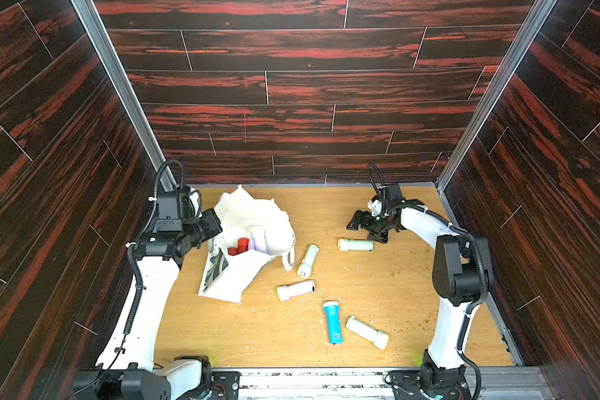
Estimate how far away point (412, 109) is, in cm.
97.2
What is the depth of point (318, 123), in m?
0.995
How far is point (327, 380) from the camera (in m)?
0.777
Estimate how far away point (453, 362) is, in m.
0.635
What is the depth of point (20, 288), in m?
0.575
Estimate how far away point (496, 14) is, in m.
0.756
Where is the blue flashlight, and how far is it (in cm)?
(332, 313), 84.6 cm
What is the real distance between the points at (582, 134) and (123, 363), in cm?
99.9
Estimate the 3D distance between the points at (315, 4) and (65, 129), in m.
0.698
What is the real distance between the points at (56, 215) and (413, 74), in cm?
104.0
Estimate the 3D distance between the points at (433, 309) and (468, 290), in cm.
38.7
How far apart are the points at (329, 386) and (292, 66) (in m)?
0.920
